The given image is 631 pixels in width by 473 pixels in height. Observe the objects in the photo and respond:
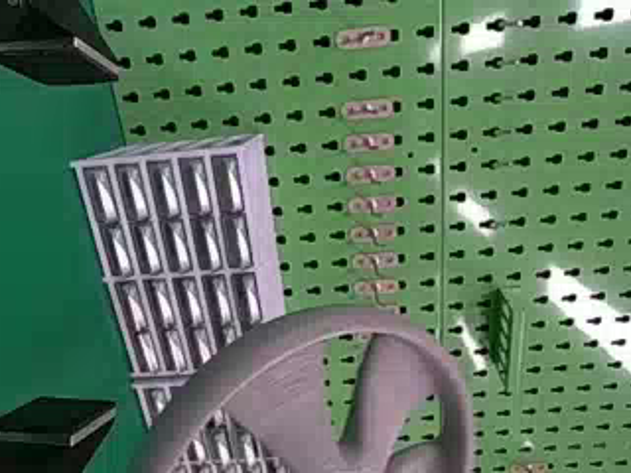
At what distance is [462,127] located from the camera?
642 mm

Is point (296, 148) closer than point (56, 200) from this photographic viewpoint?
No

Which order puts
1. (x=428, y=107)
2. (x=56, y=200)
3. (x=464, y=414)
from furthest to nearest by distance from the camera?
(x=428, y=107) → (x=56, y=200) → (x=464, y=414)

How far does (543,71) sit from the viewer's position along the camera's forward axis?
24.09 inches

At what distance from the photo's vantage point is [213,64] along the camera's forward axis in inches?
24.68

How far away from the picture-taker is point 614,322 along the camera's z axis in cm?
74.3

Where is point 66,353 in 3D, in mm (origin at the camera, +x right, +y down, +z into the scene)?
(-300, 141, 510)

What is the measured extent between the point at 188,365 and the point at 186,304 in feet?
0.33

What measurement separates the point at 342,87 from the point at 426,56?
12.9 centimetres

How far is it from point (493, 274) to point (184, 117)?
22.44 inches

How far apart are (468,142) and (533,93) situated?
0.12m

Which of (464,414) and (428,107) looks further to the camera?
(428,107)

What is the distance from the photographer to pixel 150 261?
572mm

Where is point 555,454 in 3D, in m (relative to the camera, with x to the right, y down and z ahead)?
(0.491, 0.446, 0.853)

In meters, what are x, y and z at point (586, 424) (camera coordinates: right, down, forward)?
(0.537, 0.373, 0.825)

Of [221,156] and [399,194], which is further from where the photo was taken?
[399,194]

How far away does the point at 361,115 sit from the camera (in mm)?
643

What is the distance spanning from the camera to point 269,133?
0.66 metres

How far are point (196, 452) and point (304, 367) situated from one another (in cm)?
49.8

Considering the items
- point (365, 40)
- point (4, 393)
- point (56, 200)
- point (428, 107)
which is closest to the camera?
point (4, 393)

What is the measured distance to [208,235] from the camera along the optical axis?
0.55 meters

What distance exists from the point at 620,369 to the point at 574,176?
39.6cm

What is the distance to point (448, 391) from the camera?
0.37m
